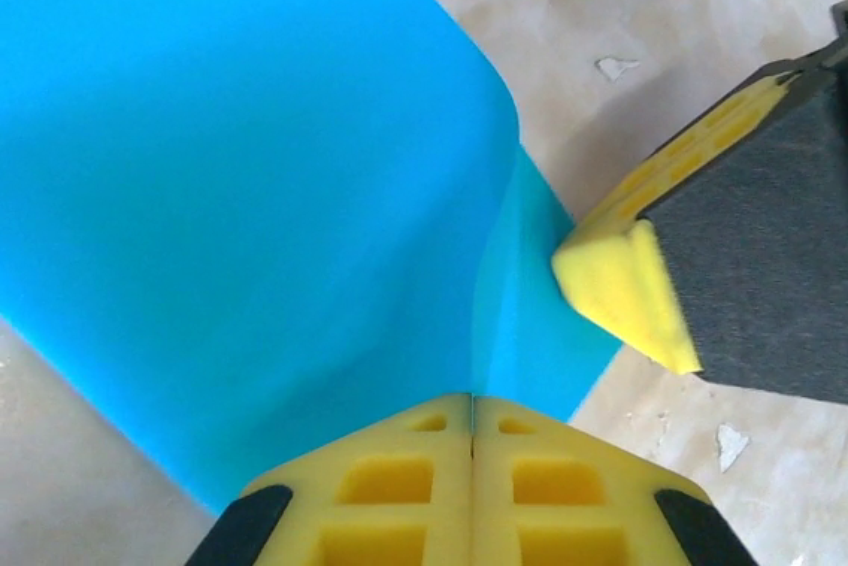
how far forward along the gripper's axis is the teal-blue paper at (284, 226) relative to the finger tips 30 millimetres
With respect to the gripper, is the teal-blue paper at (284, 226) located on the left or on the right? Left
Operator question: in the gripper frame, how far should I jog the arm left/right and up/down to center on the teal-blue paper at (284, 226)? 36 millimetres left and 21 millimetres up
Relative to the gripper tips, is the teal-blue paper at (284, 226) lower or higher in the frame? Higher
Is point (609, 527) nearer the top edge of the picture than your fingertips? No
